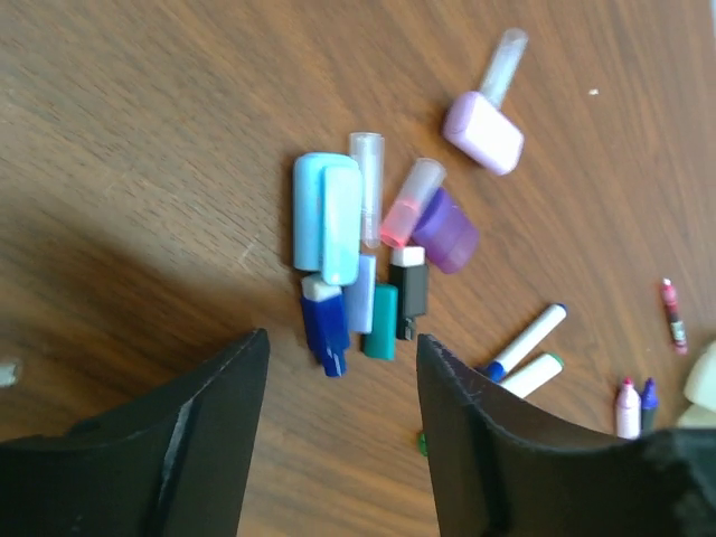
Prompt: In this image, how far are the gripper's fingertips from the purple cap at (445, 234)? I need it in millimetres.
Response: 70 millimetres from the fingertips.

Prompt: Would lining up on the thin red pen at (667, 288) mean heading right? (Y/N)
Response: Y.

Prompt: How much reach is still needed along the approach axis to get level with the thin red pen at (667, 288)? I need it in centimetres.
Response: 17.7 centimetres.

